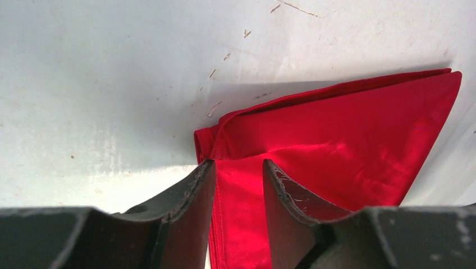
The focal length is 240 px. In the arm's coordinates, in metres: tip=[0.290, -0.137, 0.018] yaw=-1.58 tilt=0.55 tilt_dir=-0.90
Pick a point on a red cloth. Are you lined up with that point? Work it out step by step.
Red cloth: at (347, 134)
Where the gripper would land: (234, 161)
Offset right in the picture ≈ 0.099 m
Offset up in the picture ≈ -0.006 m, after correcting for the viewing angle (in raw pixels, the point is above the landing spot)
Picture right, in the arm's axes = (cos(yaw), sin(yaw)) = (cos(-1.58), sin(-1.58)) = (-0.009, -1.000)
Picture up, in the arm's axes = (-sin(yaw), cos(yaw)) = (1.000, -0.009)
Move = offset right × picture right + offset up × picture up = 0.099 × (-0.009, -1.000) + (-0.006) × (1.000, -0.009) = (-0.007, -0.099) m
Target = tip + move = (0.290, -0.137) + (-0.007, -0.099) = (0.283, -0.236) m
Distance to move = √((-0.007)² + (-0.099)²) = 0.099 m
Lined up (within 0.02 m)? 0.099 ≥ 0.02, so no
